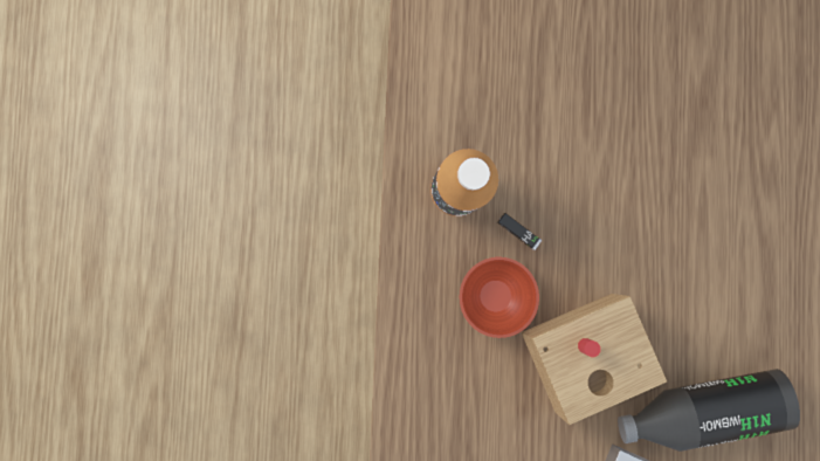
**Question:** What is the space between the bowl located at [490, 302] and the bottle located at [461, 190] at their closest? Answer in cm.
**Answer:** About 5.6 centimeters.

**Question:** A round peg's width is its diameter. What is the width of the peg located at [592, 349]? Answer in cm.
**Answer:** About 1.7 centimeters.

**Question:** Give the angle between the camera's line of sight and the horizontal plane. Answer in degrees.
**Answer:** About 87 degrees.

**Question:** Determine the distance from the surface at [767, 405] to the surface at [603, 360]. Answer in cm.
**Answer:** About 19.3 centimeters.

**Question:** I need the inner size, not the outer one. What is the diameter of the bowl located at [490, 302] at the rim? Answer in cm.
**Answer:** About 8.6 centimeters.

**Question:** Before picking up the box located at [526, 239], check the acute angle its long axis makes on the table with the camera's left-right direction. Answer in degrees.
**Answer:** About 37 degrees.

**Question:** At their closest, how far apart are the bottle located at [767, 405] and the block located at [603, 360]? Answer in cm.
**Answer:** About 2.0 centimeters.

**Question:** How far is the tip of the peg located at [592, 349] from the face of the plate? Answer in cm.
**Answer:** About 3.3 centimeters.

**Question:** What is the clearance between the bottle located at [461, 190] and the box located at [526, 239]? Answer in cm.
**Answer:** About 2.9 centimeters.

